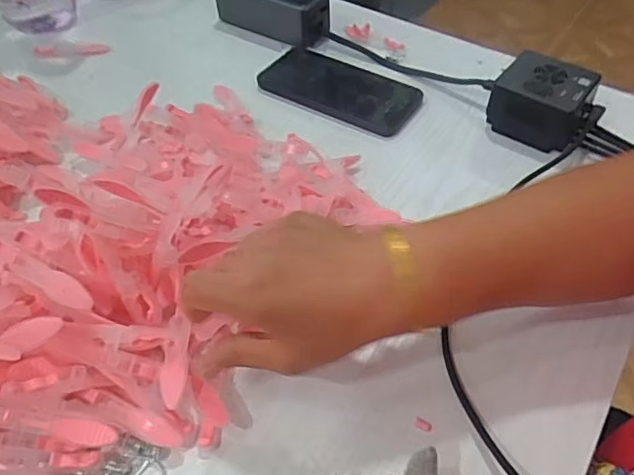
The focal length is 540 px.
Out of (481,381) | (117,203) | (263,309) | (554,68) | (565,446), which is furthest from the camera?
(554,68)

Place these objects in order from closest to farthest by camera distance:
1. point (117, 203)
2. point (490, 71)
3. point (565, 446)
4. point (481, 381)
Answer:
point (565, 446) < point (481, 381) < point (117, 203) < point (490, 71)

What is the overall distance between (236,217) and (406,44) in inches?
13.71

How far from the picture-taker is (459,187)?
1.491 ft

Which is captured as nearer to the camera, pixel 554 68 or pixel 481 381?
pixel 481 381

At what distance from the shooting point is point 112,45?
2.061 feet

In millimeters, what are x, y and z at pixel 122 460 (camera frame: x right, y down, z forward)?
(-108, 126, 312)

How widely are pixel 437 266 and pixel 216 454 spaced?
168 millimetres

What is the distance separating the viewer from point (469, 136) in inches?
19.73

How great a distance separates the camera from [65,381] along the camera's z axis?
30.9cm

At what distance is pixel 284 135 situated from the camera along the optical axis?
50.4cm

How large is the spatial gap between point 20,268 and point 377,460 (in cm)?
23.1

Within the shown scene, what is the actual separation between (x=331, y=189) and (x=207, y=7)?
0.369 metres

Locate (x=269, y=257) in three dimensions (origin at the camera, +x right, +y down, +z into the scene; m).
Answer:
(-0.023, 0.010, 0.275)

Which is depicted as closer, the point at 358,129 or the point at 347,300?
the point at 347,300

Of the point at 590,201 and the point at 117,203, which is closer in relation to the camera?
the point at 590,201

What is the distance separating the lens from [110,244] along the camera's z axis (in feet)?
1.133

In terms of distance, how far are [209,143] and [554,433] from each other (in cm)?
34.3

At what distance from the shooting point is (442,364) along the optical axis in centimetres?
34.1

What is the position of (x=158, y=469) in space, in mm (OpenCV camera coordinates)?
(-89, 132, 312)

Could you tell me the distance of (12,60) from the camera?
665 mm

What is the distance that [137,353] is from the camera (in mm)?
325

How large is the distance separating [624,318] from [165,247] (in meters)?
0.312
